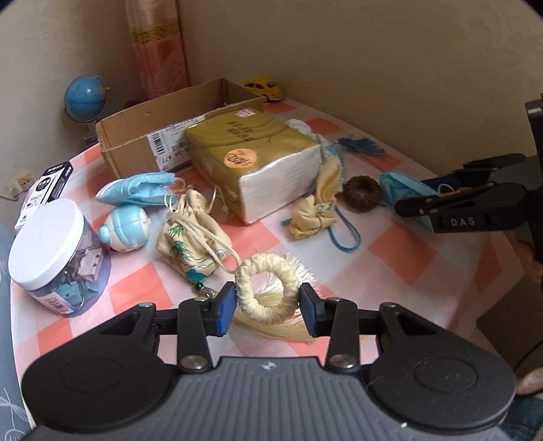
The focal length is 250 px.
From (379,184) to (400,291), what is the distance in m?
0.12

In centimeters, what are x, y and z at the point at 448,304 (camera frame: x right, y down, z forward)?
(15.9, 6.8, 17.6)

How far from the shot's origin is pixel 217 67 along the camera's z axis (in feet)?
2.07

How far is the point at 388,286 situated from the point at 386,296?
10mm

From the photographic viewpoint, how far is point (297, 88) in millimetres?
449

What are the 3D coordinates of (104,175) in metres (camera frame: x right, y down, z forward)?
(-0.255, -0.082, 0.327)

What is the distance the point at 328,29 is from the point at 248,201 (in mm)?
341

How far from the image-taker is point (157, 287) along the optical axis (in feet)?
0.67

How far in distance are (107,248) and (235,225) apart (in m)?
0.14

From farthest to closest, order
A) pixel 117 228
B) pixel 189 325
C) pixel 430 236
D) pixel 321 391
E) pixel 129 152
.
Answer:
1. pixel 129 152
2. pixel 430 236
3. pixel 117 228
4. pixel 189 325
5. pixel 321 391

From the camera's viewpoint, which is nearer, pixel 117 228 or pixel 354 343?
pixel 354 343

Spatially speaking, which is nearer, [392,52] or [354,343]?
[354,343]

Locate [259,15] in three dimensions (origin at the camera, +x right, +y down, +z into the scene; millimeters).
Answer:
(-20, -454, 397)

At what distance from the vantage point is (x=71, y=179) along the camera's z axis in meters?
0.33

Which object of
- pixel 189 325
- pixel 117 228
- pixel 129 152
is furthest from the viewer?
pixel 129 152

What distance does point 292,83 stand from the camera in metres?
0.45

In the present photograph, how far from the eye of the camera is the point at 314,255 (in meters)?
0.22

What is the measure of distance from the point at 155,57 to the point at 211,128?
0.69 m

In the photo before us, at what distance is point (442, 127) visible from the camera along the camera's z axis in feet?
0.88

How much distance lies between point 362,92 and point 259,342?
0.38 metres

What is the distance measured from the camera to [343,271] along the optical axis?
0.21 m

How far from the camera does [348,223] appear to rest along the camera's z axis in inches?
9.62

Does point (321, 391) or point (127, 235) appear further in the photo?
point (127, 235)
